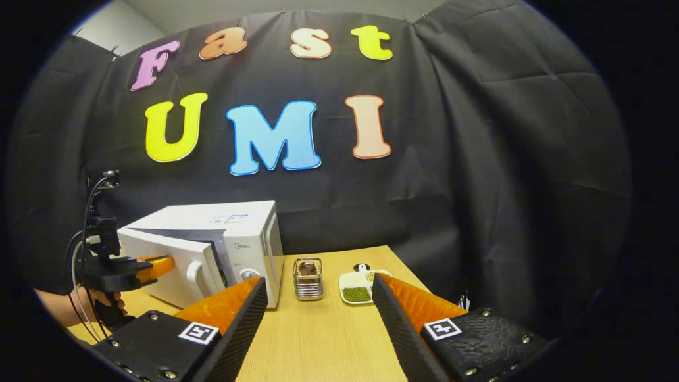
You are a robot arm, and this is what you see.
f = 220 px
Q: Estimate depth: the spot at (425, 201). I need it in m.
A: Approximately 0.844 m.
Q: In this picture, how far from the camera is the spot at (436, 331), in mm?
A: Looks like 65 mm.
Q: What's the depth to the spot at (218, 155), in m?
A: 0.687 m, roughly.
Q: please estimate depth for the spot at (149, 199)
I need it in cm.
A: About 62.0 cm.
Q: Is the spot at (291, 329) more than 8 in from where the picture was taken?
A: Yes
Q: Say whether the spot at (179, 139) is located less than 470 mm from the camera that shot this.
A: No
